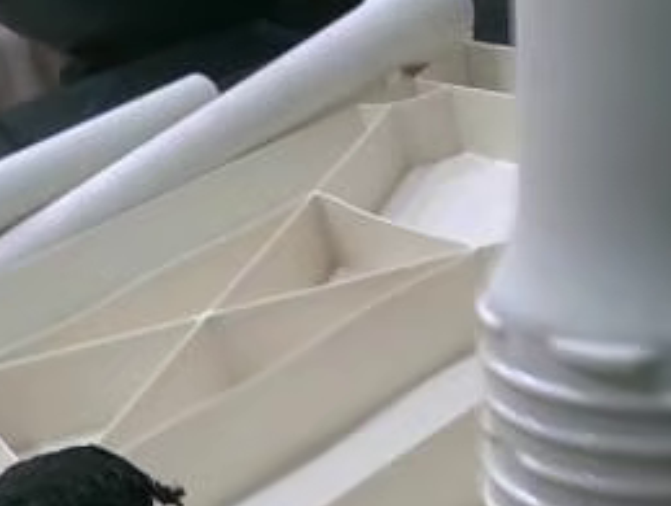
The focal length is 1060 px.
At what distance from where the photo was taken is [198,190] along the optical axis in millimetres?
415

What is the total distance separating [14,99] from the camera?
1.094 m

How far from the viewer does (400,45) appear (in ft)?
1.590

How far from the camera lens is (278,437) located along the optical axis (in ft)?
0.968

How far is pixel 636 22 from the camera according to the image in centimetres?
10.8

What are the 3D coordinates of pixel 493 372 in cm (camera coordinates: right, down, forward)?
(1.9, 1.4, 12.5)

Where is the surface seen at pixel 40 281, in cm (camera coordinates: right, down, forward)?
(-10.8, 1.2, 39.9)

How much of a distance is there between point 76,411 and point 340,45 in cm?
20.3

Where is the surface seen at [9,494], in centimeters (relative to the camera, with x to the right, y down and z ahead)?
(-2.6, 1.9, 8.4)

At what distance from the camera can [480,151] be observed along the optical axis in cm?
46.5

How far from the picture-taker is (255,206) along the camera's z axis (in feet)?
1.451

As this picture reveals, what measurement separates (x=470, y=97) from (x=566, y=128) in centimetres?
35.6

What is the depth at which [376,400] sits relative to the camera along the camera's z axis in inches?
12.20

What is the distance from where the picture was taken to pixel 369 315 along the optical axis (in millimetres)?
316
